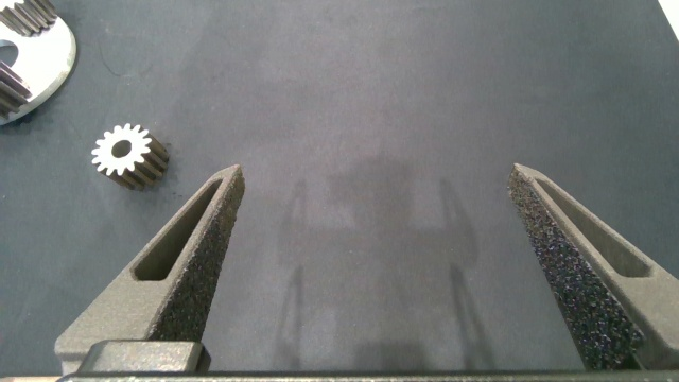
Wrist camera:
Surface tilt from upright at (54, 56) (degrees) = 88
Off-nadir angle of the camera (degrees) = 23
